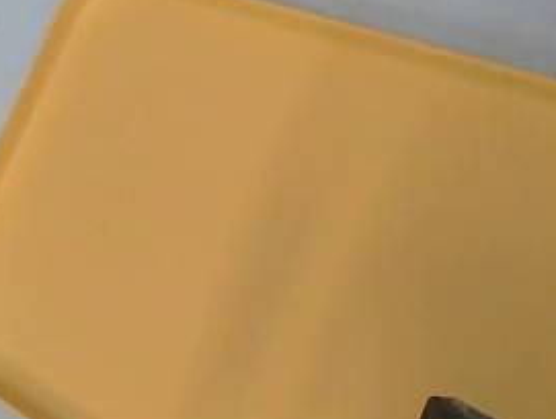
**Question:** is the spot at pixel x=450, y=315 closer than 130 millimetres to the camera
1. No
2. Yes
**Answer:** 1

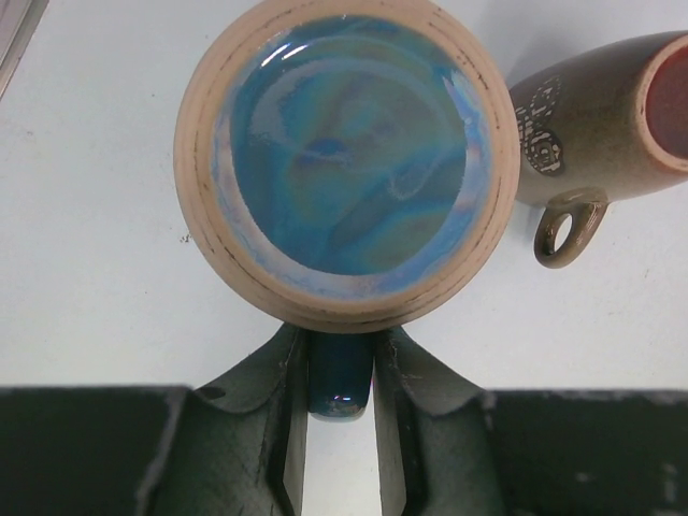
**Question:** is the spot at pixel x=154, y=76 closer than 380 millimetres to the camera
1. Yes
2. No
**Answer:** 1

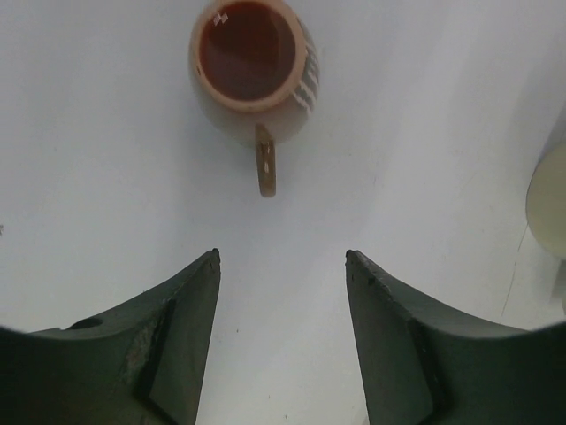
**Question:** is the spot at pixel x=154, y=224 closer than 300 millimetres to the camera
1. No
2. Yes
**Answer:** 2

